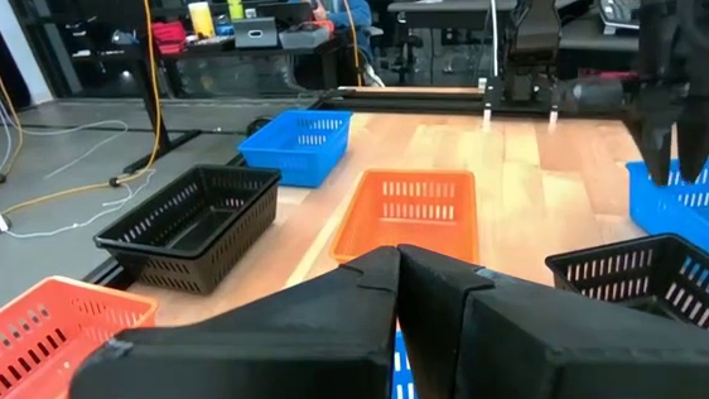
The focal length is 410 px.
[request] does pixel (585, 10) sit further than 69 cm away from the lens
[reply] yep
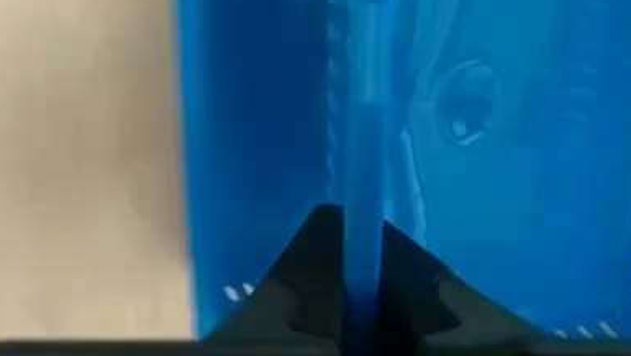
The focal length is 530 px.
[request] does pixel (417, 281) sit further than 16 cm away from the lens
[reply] nope
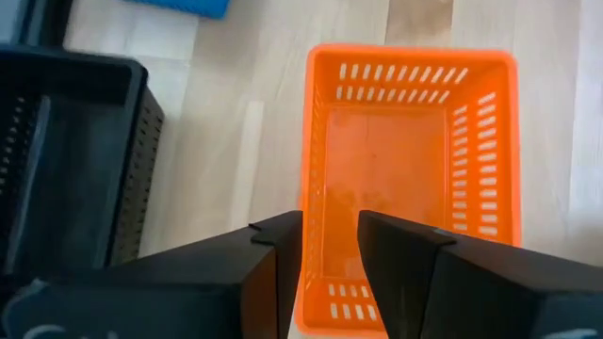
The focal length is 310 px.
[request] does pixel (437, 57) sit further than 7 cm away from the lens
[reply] yep
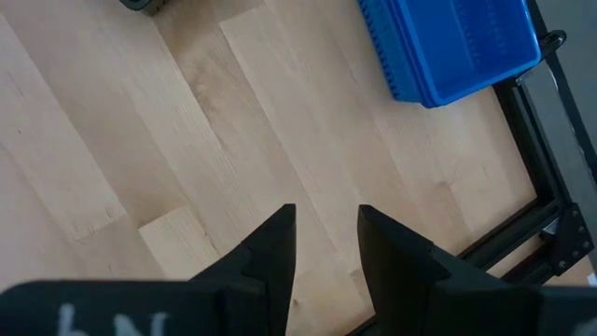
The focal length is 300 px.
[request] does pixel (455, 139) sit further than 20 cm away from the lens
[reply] yep
